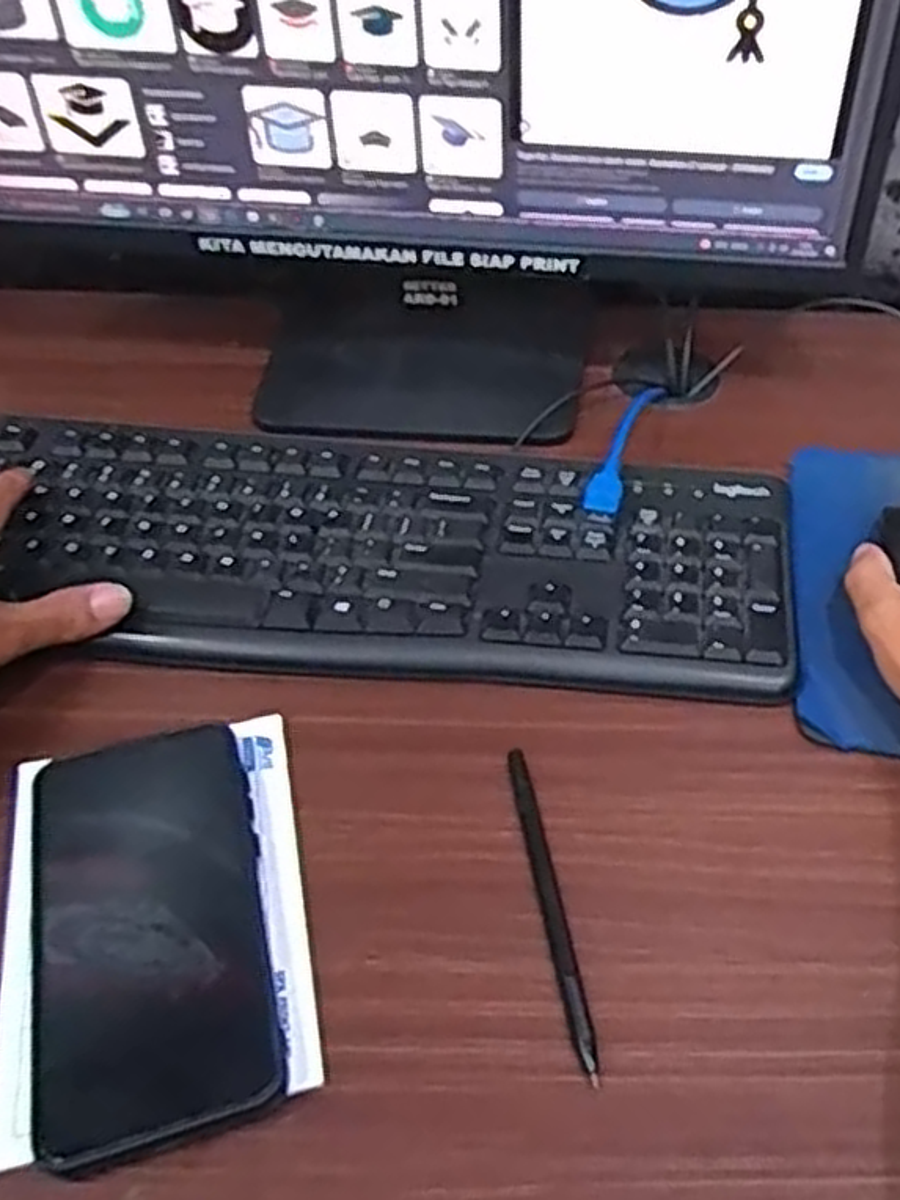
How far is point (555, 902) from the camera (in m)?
0.41
